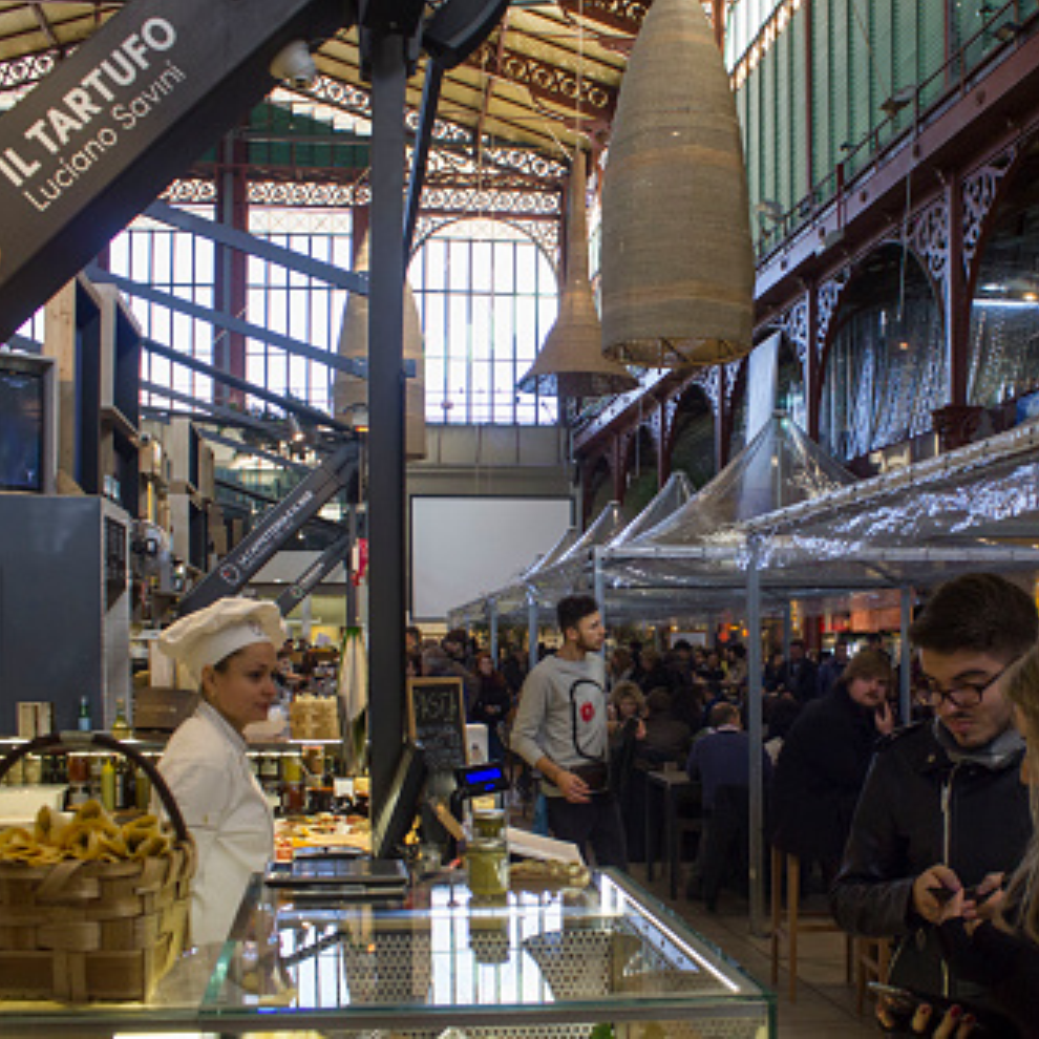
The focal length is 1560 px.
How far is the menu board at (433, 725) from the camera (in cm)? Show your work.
Edge pixels: (434, 677), (441, 773)
Actual size ~ 21.9 cm
Size in pixels = sqrt((441 - 434)**2 + (773 - 677)**2) = 96 px
Depth = focal length * actual size / size in pixels = 1560 * 21.9 / 96 = 355.9 cm
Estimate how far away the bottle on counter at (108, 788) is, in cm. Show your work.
Edge pixels: (108, 759), (110, 810)
Actual size ~ 16.2 cm
Size in pixels = sqrt((110 - 108)**2 + (810 - 759)**2) = 51 px
Depth = focal length * actual size / size in pixels = 1560 * 16.2 / 51 = 495.5 cm
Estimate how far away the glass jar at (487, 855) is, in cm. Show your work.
Edge pixels: (484, 810), (490, 900)
Actual size ~ 14.3 cm
Size in pixels = sqrt((490 - 484)**2 + (900 - 810)**2) = 90 px
Depth = focal length * actual size / size in pixels = 1560 * 14.3 / 90 = 247.9 cm
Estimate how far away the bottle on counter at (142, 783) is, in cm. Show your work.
Edge pixels: (148, 761), (151, 811)
Actual size ~ 15.5 cm
Size in pixels = sqrt((151 - 148)**2 + (811 - 761)**2) = 50 px
Depth = focal length * actual size / size in pixels = 1560 * 15.5 / 50 = 483.6 cm
